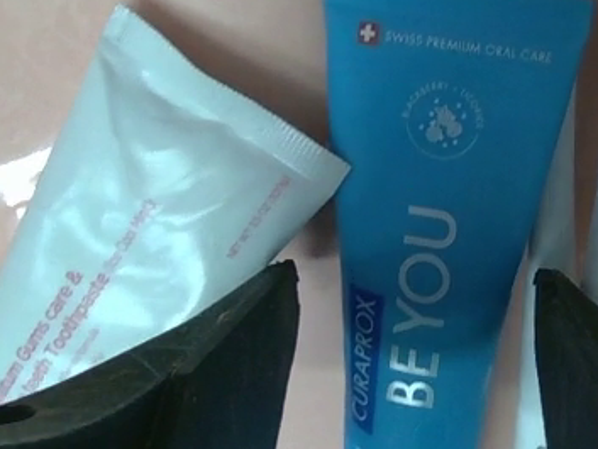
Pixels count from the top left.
A string stretched from the paler toothpaste tube @ (116,243) to the bright blue toothpaste tube @ (444,293) would measure 0.062 meters.
The actual distance between the point at (44,105) and the point at (529,11) is close to 0.094 meters.
In this photo, of the point at (529,11) and the point at (141,302), the more distant one is the point at (141,302).
From the point at (121,385) to the point at (285,43) it is 0.072 meters.
The point at (44,105) appears at a camera distance of 0.153 meters.
The estimated depth of the bright blue toothpaste tube @ (444,293) from the camera is 0.134 meters.
Between the point at (412,366) and the point at (121,385), the one that comes first in depth is the point at (121,385).
By my estimate, the paler toothpaste tube @ (116,243) is 0.146 meters from the camera.
